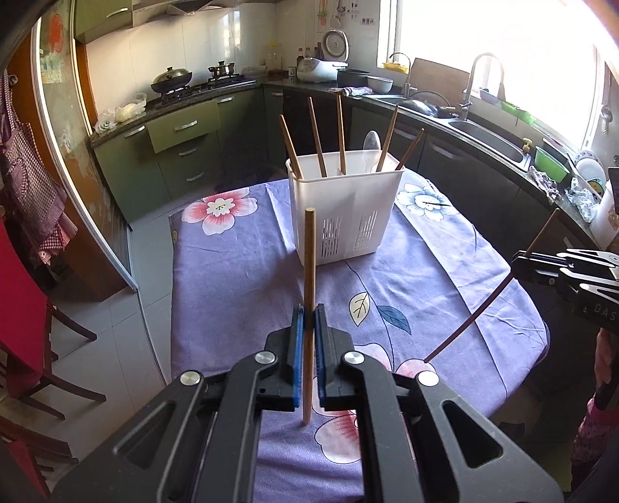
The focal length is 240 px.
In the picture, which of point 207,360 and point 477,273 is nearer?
point 207,360

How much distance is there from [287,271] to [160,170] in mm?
1543

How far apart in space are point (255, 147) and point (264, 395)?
1.95 metres

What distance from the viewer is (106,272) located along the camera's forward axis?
982 mm

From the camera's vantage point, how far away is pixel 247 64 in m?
1.65

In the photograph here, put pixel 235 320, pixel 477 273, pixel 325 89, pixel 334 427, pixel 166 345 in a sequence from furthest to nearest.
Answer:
1. pixel 325 89
2. pixel 166 345
3. pixel 477 273
4. pixel 235 320
5. pixel 334 427

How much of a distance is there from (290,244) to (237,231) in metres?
0.11

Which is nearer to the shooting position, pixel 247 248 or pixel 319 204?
pixel 319 204

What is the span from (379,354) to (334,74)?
158.8cm

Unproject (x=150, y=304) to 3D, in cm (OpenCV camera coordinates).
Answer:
(-88.0, 28.6, 110.3)

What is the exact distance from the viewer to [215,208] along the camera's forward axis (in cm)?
47.5

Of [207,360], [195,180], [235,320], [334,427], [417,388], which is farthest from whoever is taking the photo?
[195,180]

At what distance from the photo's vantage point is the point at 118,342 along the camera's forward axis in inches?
36.23

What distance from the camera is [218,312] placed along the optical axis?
315 mm

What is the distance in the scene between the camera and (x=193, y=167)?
5.023ft

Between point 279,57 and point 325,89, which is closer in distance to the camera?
point 325,89

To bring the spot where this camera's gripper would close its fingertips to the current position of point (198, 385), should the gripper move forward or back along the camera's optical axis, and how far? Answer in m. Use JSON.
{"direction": "back", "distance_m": 0.068}

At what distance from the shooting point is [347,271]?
0.36 metres

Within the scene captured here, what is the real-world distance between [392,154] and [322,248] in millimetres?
805

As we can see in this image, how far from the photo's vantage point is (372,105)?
0.86 metres

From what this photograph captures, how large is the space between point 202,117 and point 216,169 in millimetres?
493

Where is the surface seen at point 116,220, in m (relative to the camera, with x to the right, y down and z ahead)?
(-1.309, -0.228, 1.233)

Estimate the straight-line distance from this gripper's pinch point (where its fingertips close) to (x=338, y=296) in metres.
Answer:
0.21

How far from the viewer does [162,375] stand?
85.1cm

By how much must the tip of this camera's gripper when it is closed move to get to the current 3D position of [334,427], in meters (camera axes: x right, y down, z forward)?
(0.031, 0.161, 0.084)

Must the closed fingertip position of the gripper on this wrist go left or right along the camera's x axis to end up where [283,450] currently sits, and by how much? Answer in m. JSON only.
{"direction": "left", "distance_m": 0.026}

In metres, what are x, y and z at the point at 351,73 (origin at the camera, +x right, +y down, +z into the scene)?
(0.247, -1.018, 1.051)
